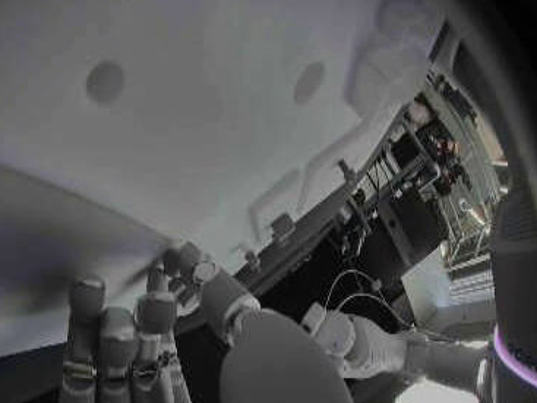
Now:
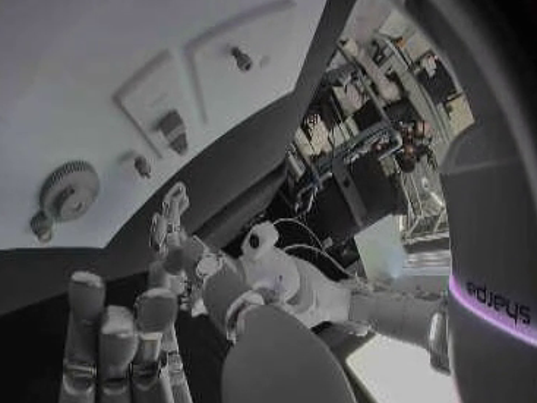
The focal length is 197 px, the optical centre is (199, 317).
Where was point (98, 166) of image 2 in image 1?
[214, 257]
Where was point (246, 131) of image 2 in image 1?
[320, 205]
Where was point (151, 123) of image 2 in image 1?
[266, 223]
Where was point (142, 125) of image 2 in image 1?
[260, 225]
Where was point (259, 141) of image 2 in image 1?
[325, 208]
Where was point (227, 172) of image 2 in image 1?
[295, 236]
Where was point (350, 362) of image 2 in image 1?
out of view
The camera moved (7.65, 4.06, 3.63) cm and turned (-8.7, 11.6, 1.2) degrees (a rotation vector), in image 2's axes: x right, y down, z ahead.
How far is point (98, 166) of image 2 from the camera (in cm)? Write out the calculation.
Same point in image 1: (214, 257)
Lens distortion: too large to triangulate
Depth ~ 16.3 cm
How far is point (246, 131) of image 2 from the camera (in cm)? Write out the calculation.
Same point in image 1: (320, 205)
Lens distortion: too large to triangulate
Depth ~ 27.7 cm
